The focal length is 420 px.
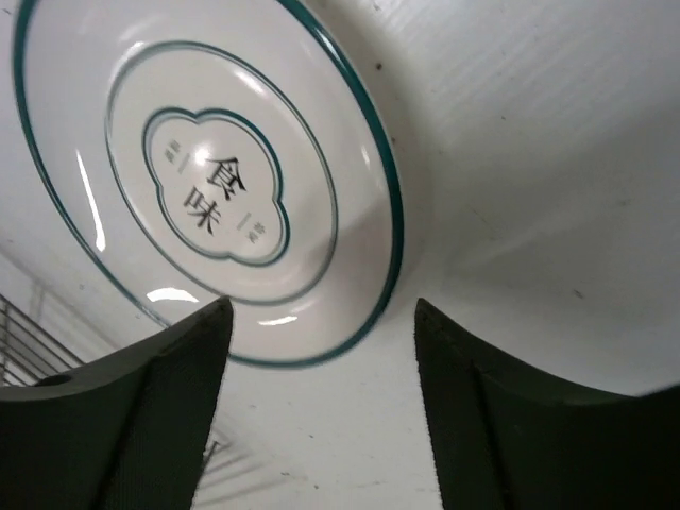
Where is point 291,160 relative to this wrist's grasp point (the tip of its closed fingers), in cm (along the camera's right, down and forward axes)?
(-1.2, -5.4, 0.6)

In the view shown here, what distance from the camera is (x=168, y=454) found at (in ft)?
0.308

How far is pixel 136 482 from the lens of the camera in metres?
0.080

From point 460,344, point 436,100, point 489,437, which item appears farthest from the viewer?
point 436,100

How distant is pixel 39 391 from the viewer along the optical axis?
0.066m

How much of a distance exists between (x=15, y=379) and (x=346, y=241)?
0.510 m

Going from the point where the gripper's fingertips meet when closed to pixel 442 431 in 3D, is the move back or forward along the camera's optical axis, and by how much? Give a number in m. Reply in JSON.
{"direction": "back", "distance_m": 0.040}

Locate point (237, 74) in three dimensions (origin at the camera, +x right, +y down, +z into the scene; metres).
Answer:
(-0.036, -0.066, 0.145)

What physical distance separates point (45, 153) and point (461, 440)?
21.9cm

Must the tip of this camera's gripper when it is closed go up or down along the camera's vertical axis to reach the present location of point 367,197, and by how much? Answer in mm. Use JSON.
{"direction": "up", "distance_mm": 40}

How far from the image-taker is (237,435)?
324 mm

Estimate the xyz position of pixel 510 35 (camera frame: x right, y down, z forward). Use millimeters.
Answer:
(45, -60, 110)

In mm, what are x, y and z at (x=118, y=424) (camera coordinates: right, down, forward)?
(-39, 29, 73)

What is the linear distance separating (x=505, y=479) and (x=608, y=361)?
0.109m

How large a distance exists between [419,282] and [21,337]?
1.366ft

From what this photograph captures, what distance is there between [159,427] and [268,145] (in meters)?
0.105

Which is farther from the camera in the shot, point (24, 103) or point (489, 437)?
point (24, 103)

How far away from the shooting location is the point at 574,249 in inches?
5.29

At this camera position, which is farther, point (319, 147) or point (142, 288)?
point (142, 288)

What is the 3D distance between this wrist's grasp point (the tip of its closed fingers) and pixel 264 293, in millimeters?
65

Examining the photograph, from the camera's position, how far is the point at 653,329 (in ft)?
0.453

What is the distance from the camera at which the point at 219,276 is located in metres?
0.214

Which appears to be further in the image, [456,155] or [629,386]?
[629,386]

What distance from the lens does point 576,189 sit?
0.124m

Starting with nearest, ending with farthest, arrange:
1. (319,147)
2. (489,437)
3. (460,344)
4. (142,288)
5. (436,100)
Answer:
(489,437) → (460,344) → (436,100) → (319,147) → (142,288)

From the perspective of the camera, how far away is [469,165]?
0.133 metres

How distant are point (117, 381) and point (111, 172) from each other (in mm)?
163
